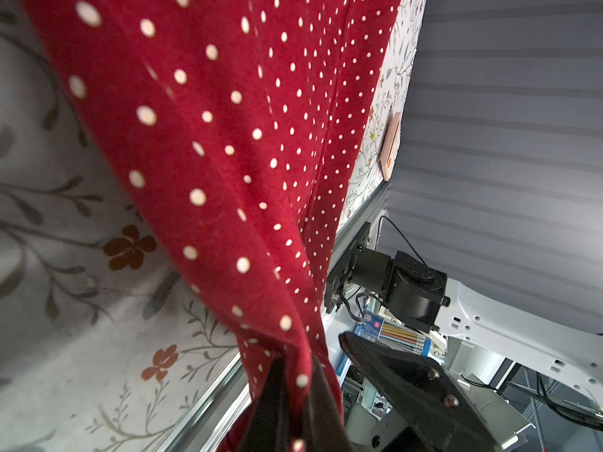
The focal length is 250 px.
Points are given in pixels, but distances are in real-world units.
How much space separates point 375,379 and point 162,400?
0.432 ft

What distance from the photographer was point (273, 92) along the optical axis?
12.9cm

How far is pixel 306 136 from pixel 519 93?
555mm

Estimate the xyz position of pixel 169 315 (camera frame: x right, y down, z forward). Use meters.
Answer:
(-0.064, 0.041, 0.120)

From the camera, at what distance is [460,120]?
552 millimetres

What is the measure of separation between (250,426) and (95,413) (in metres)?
0.082

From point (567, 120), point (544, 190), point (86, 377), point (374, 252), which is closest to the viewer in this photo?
point (86, 377)

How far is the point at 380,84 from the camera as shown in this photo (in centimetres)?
34.3

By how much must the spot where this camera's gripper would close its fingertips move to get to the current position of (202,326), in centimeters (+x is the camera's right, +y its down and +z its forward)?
(-5.4, 0.4, 4.9)

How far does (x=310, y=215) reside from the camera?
209 millimetres

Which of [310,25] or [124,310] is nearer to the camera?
[124,310]

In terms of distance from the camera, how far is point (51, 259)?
0.073m

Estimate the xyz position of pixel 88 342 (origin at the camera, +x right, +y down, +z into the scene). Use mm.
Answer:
(-78, 40, 89)

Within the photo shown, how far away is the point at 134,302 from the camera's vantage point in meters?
0.102

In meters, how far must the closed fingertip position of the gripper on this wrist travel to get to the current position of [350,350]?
0.109

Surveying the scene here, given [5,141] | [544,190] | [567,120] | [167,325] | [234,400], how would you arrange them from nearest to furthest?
[5,141] → [167,325] → [234,400] → [567,120] → [544,190]

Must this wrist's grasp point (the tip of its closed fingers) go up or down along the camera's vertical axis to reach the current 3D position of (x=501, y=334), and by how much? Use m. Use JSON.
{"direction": "down", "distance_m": 0.080}

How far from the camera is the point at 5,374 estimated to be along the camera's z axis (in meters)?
0.070

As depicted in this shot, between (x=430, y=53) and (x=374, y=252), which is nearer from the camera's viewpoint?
(x=374, y=252)

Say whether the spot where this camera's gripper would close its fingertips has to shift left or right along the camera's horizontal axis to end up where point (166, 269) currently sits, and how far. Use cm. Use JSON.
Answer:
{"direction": "left", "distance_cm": 5.7}

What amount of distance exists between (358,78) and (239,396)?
265mm

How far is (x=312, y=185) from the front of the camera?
0.200 metres

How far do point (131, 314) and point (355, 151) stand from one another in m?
0.192

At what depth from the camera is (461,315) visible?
355 mm

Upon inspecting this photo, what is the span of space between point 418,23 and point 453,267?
0.527m

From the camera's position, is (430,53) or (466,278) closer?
(430,53)

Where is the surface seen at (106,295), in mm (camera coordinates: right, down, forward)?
(-72, 24, 90)
